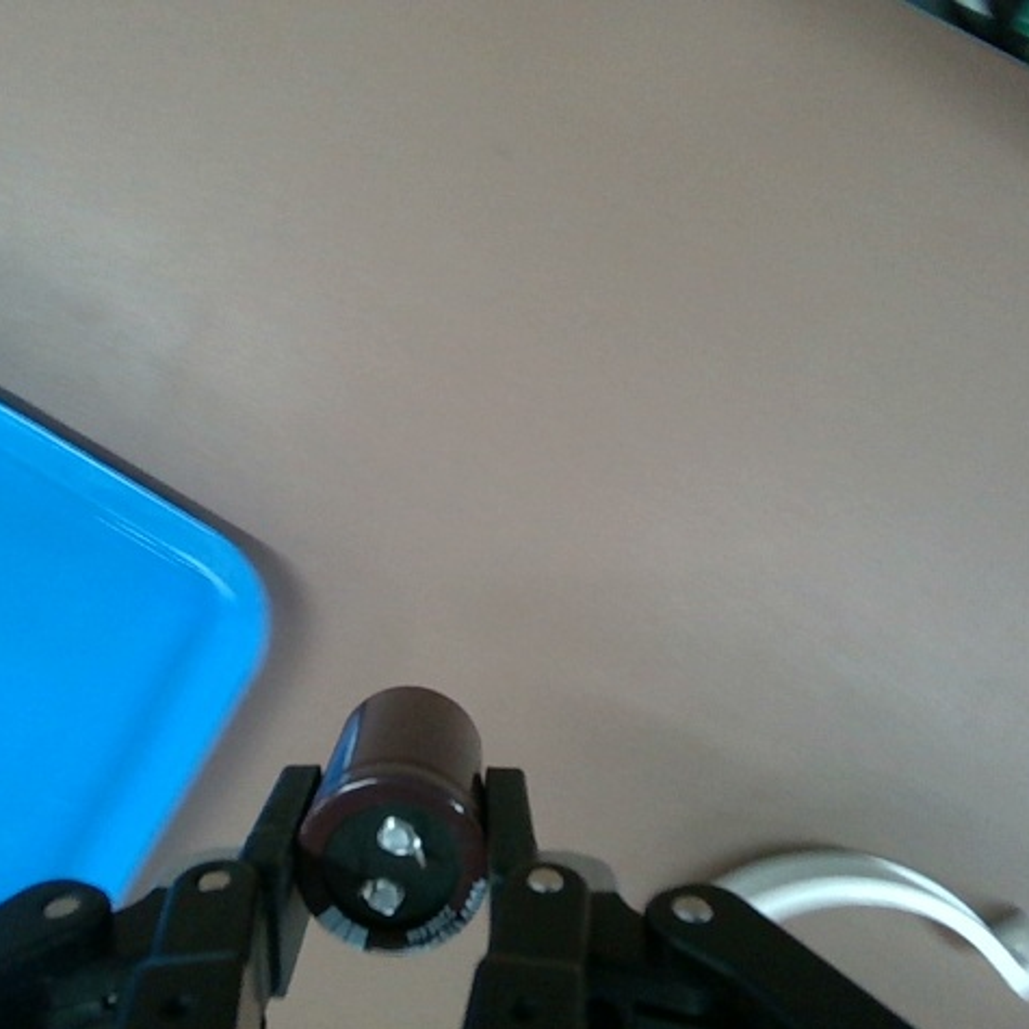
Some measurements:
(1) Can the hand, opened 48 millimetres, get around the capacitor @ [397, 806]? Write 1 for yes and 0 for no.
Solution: 1
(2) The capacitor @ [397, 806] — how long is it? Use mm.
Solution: Approx. 48 millimetres
